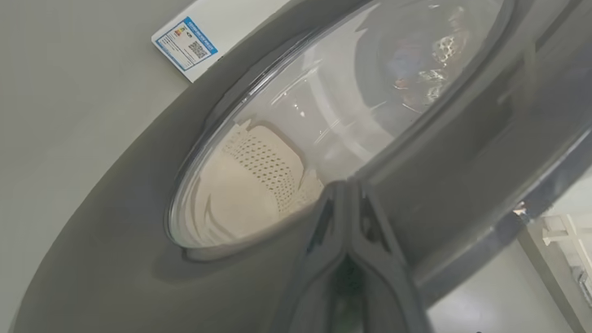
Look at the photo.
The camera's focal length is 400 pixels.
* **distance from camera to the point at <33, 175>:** 588 mm
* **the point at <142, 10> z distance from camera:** 734 mm
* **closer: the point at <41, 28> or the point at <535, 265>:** the point at <41, 28>
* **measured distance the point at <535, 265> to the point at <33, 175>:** 2123 mm
